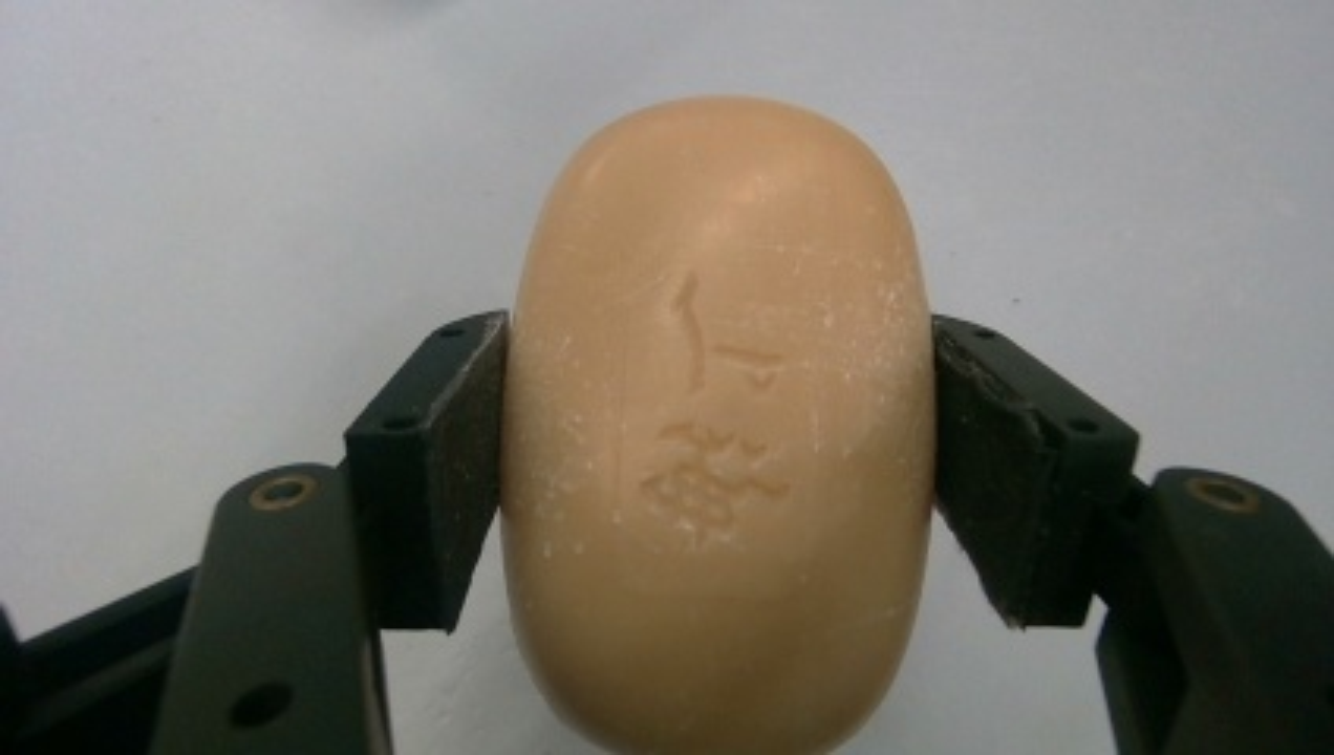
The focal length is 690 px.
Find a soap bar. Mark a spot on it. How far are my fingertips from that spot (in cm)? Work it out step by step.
Where the fingertips would meet: pixel (697, 348), depth ≈ 10.8 cm
Soap bar: pixel (718, 401), depth ≈ 8.2 cm
Ahead = object depth - fingertip depth = 8.2 - 10.8 = -2.6 cm
Right of the fingertips ≈ 0.1 cm
Down from the fingertips ≈ 0.7 cm
Straight-line distance = sqrt(ahead^2 + right^2 + down^2) = sqrt((-2.6)^2 + 0.1^2 + 0.7^2) = 2.7 cm
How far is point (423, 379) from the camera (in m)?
0.08
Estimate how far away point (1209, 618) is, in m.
0.06
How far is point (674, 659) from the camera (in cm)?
8.0
